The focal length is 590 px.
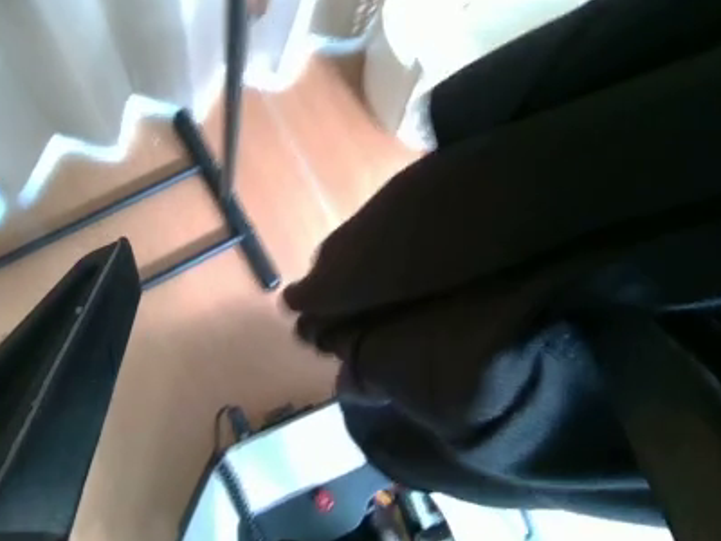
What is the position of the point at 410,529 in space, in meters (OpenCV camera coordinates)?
(0.081, 0.428, 0.981)

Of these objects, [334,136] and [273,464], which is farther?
[334,136]

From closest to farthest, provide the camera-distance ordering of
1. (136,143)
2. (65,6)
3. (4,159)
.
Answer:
(65,6), (4,159), (136,143)

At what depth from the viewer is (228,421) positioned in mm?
906

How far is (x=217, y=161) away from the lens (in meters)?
1.184

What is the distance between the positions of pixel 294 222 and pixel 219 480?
1.836 ft

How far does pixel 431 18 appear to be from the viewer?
1.343 meters

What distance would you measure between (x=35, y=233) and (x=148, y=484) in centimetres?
52.0

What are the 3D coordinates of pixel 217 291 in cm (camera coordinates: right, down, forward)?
(-28.3, 4.0, 115.0)

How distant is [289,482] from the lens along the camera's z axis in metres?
0.865

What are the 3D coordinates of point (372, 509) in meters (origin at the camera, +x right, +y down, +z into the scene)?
(0.018, 0.381, 0.941)

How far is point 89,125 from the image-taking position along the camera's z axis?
1.037 m

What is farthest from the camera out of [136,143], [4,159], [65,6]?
[136,143]

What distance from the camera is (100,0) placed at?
32.95 inches

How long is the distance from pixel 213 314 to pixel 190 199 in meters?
0.239

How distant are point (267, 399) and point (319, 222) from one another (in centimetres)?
37.5

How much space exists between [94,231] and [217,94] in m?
0.384

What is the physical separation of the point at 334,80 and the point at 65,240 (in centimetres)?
65.7

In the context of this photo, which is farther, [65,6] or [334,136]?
[334,136]

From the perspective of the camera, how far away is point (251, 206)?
120.4 cm

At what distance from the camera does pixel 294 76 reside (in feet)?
4.231

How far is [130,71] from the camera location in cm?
104.8

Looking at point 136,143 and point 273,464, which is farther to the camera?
point 136,143
